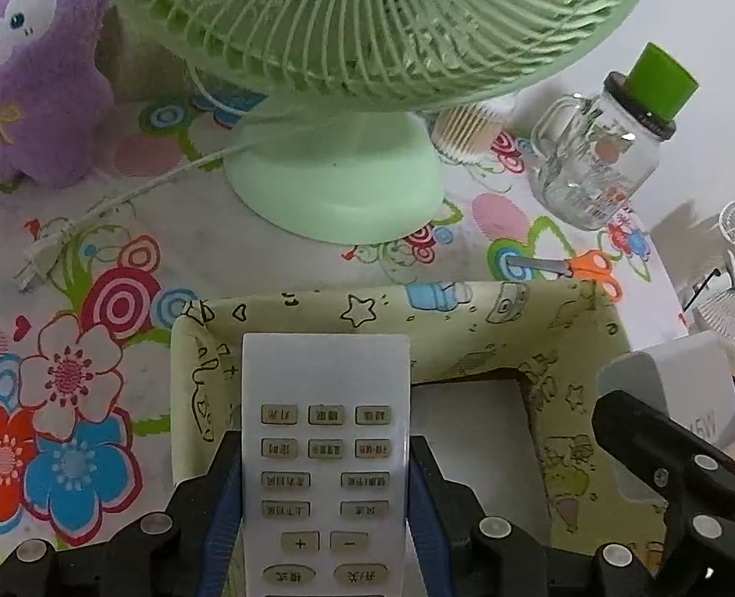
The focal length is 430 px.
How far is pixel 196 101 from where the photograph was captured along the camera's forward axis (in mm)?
332

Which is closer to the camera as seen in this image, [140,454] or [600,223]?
[140,454]

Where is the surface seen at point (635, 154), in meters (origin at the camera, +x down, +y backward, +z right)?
(-0.121, -0.286, 0.221)

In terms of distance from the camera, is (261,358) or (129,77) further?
(129,77)

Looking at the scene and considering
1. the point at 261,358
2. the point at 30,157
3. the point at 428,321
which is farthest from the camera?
the point at 30,157

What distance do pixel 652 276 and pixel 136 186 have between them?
0.480 m

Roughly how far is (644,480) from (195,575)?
0.111m

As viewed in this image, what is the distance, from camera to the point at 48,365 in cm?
19.4

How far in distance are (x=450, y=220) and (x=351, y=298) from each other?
199mm

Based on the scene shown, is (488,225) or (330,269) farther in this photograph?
(488,225)

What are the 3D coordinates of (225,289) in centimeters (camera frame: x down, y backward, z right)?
(-0.6, -24.8, -8.5)

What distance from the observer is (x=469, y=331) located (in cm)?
18.2

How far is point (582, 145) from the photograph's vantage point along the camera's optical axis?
0.310m

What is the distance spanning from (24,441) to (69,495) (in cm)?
4.2

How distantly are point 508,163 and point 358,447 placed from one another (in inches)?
14.30

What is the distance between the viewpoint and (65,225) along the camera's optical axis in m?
0.242

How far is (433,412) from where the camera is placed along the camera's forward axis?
0.232 metres

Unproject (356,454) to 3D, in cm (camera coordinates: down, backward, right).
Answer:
(3.8, -10.1, -0.2)

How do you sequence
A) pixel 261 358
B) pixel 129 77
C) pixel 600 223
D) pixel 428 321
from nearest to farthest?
pixel 261 358 → pixel 428 321 → pixel 129 77 → pixel 600 223

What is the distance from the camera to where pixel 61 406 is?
0.186 meters

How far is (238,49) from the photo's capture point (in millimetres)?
138

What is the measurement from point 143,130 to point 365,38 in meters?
0.259

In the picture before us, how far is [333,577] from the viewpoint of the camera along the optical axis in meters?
0.092
